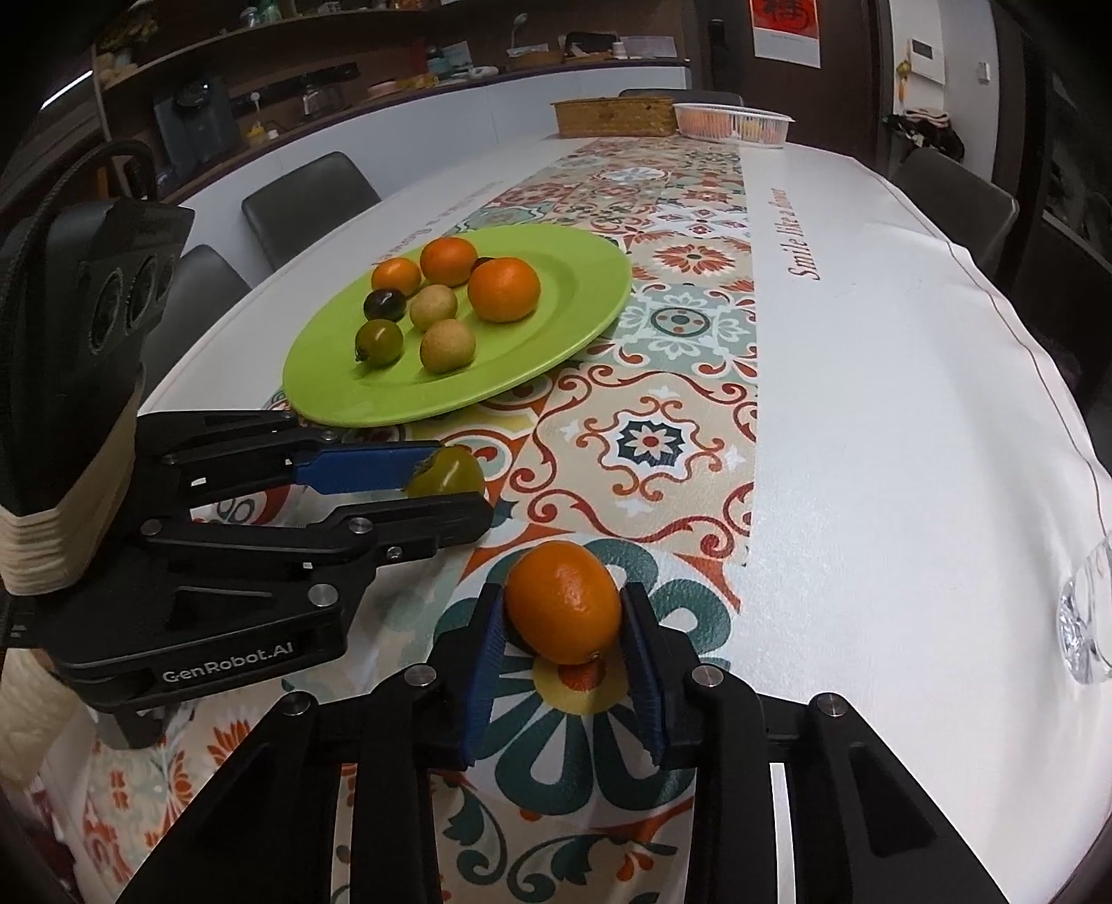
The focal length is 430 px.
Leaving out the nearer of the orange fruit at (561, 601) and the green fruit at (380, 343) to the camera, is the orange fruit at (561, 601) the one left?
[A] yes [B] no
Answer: B
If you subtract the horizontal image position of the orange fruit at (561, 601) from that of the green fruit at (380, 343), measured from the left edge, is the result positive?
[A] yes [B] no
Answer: B
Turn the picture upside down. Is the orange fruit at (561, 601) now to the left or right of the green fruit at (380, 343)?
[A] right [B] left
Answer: B
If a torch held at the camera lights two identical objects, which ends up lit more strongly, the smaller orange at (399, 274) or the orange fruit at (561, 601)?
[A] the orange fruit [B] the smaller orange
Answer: A
